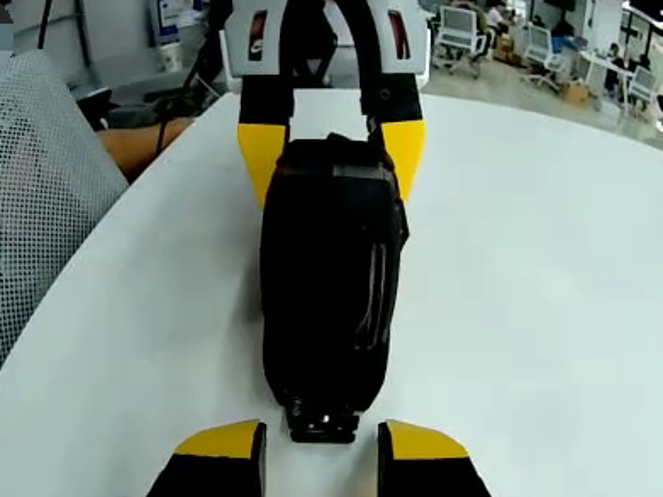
Q: How far away from the viewer does the tape measure sit? In centimetres, please.
A: 11.2
Q: Looking at the picture, what's the actual width of the tape measure? In centimetres, please.
A: 4.6
Q: Give me the range from the camera to the hook. In centimetres, please.
A: 12.2
